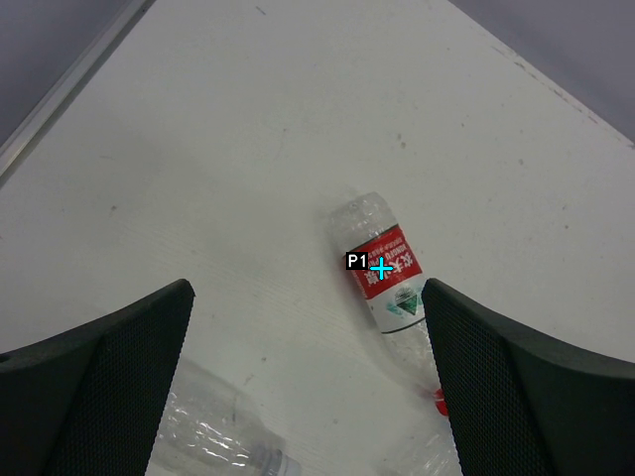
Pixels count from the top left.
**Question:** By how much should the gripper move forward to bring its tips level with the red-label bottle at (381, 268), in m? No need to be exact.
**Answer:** Approximately 0.14 m.

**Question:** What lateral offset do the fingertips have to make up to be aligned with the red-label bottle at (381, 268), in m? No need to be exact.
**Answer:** 0.06 m right.

